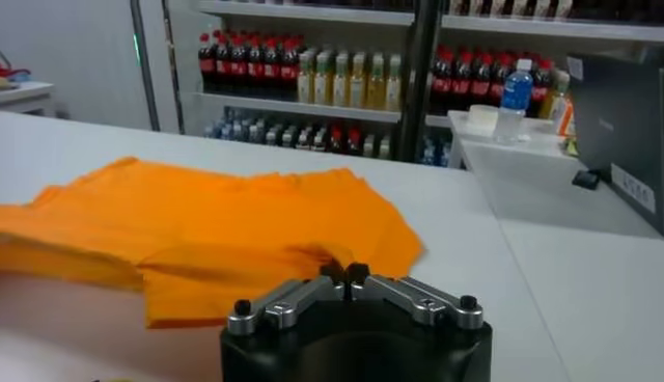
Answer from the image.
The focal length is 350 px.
What distance is there between the surface at (85,157) and the surface at (121,235) (centimetres)? A rough figure will do. Answer in JSON. -> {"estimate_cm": 34}
In this picture, how far from the camera is the surface at (378,197) (centimetres)? A rough figure will do. Answer in JSON. -> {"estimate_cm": 55}
From the camera, how far is the laptop (centimetres)? A rough figure will do. Answer in JSON. -> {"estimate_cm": 57}
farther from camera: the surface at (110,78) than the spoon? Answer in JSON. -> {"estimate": null}
